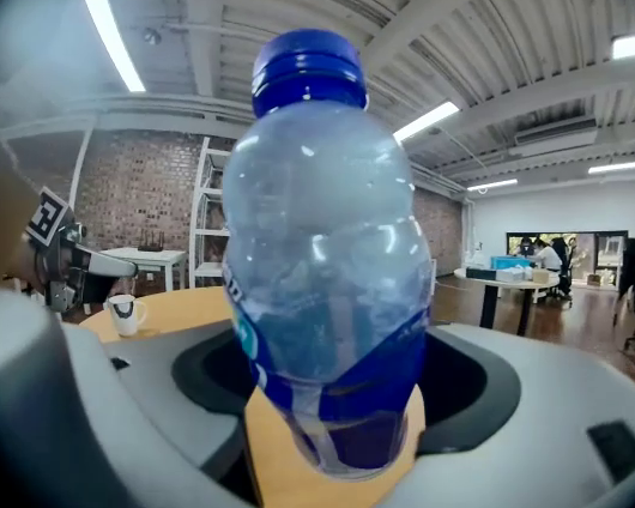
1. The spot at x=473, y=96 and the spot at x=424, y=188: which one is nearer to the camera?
spot at x=473, y=96
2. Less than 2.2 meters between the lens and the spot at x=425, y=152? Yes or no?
no
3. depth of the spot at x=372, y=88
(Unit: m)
1.66
